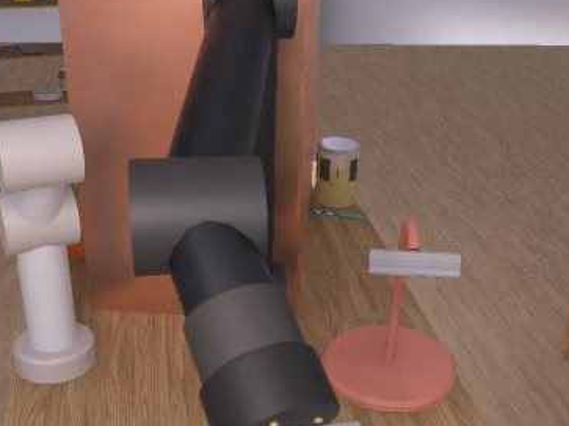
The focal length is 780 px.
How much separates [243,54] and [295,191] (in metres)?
0.383

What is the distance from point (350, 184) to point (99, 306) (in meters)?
0.501

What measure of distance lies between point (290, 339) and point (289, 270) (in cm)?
59.3

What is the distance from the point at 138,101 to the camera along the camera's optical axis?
0.940 m

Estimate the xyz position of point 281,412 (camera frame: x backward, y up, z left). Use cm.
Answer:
(-39.5, -10.2, 0.2)

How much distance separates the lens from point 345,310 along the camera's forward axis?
108.2 cm

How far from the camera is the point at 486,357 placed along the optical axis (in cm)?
236.0

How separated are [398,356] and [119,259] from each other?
382mm

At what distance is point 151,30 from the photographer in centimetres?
90.3

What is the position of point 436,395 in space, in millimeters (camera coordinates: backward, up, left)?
(-892, -212, -176)

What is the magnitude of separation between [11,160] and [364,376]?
0.455 m

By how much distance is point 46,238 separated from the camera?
857mm

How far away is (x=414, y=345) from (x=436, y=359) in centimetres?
3.8

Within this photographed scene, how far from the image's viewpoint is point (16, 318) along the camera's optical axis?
2.504 m

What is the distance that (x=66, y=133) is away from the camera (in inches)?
30.68

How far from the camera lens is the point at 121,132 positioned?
0.959 meters

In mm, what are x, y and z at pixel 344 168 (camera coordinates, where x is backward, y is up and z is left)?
(-1346, 76, -102)

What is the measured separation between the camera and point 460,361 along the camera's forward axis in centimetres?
234.3
